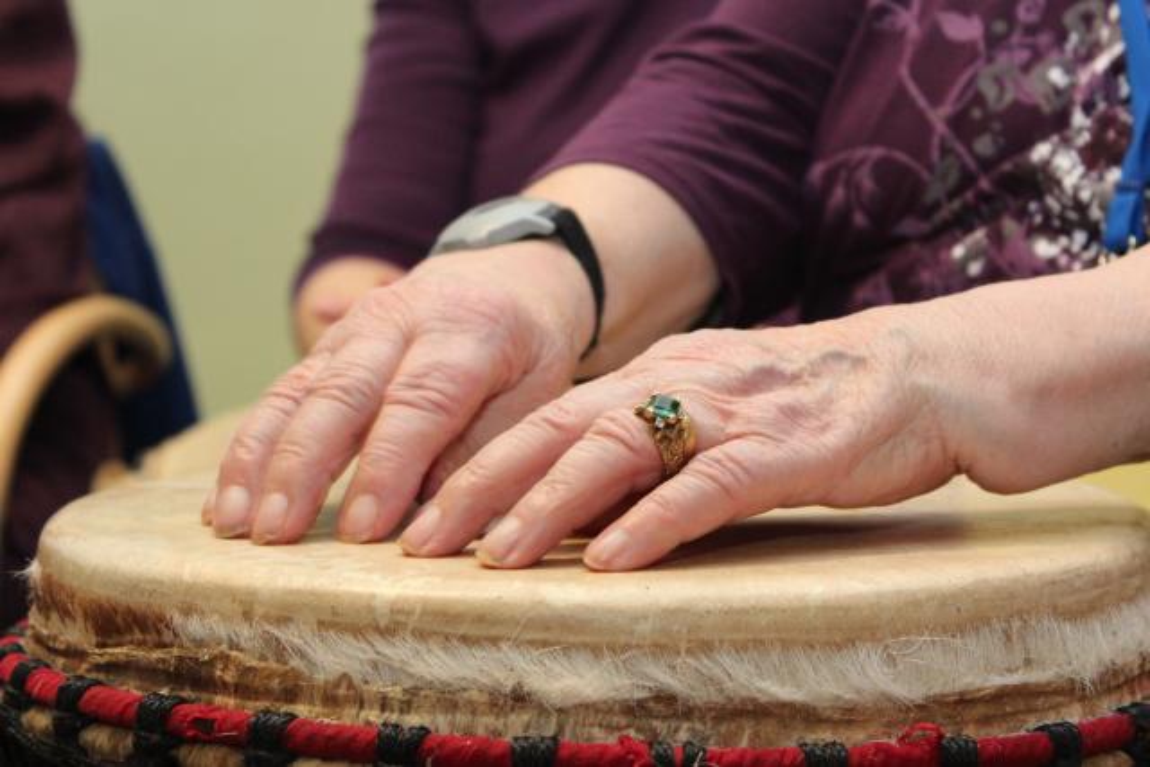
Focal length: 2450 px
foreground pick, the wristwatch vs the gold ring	gold ring
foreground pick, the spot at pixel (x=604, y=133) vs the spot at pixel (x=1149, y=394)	spot at pixel (x=1149, y=394)
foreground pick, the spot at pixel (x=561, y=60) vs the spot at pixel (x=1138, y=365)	spot at pixel (x=1138, y=365)
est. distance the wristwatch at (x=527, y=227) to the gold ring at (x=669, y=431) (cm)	18.8
